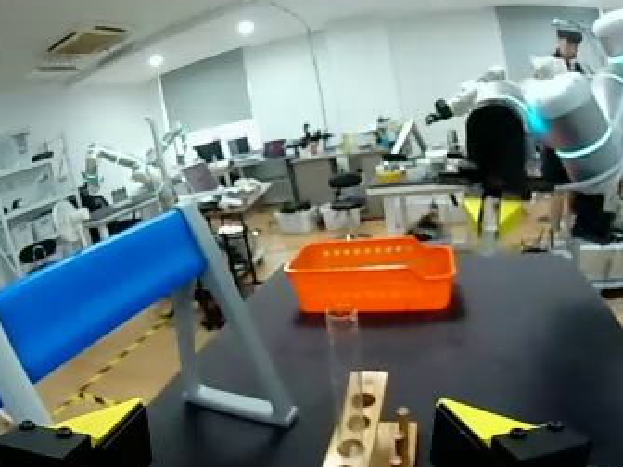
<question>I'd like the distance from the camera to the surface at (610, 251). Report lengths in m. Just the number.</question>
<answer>1.74</answer>
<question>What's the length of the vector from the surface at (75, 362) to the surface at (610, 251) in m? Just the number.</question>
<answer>3.31</answer>
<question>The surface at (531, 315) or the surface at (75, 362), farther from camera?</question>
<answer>surface at (75, 362)</answer>
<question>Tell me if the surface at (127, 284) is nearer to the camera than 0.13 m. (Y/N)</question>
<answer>N</answer>
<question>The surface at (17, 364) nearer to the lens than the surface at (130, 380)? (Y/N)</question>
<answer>Y</answer>
